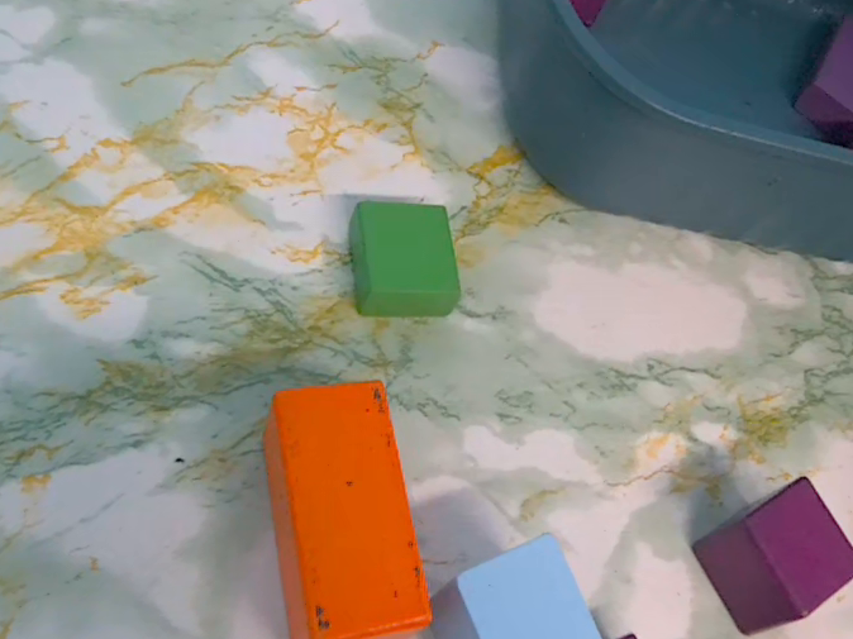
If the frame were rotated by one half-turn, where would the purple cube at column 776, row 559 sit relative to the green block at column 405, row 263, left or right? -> left
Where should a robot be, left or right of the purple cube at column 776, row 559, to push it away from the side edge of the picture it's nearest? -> right
